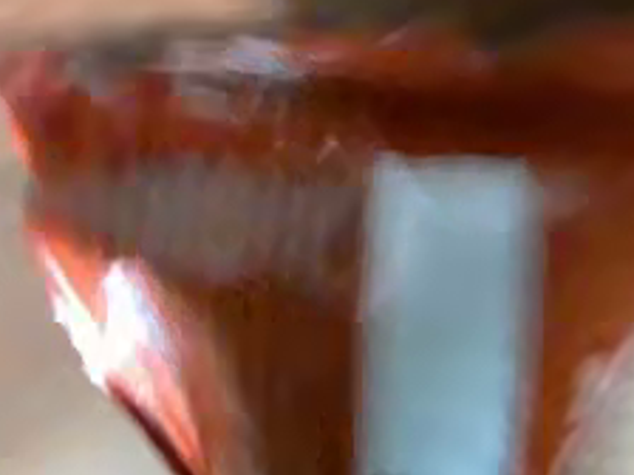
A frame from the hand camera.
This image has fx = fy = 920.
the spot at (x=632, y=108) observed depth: 2.4 in
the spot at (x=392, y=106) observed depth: 2.7 in
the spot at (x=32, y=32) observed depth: 4.4 in
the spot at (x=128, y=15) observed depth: 3.8 in
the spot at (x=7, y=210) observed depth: 6.2 in
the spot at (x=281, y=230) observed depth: 2.8 in
